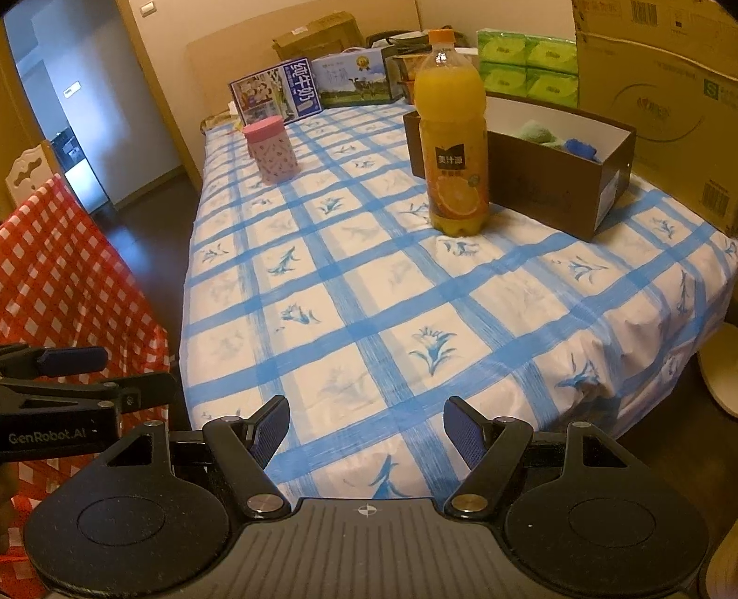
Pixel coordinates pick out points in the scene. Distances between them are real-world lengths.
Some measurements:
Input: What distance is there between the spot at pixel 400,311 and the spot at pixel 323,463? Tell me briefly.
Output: Close to 186 mm.
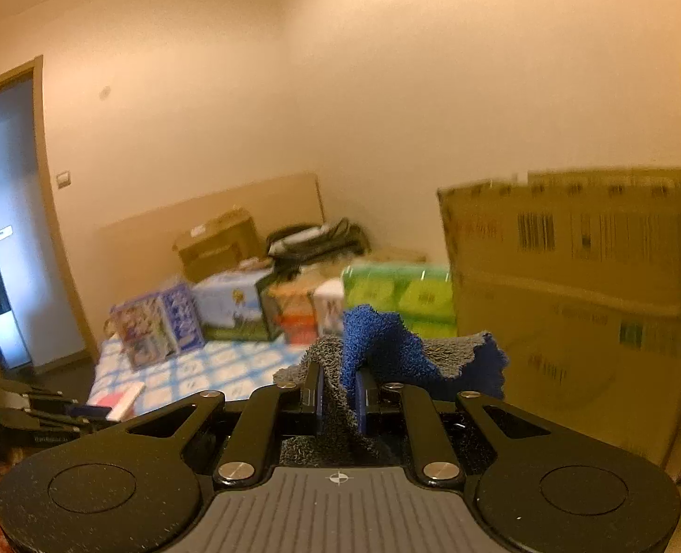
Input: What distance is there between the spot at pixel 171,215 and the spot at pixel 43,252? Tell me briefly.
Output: Close to 1733 mm.
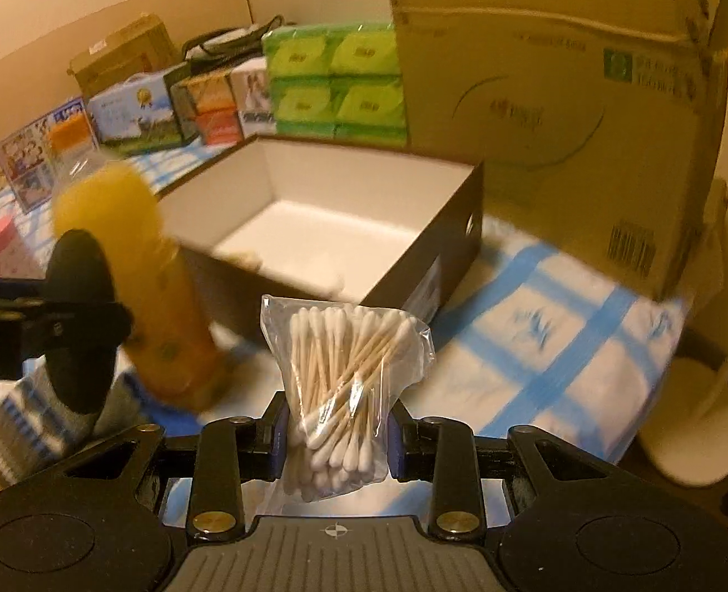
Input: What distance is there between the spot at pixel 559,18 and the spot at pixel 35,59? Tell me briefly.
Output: Close to 1909 mm.
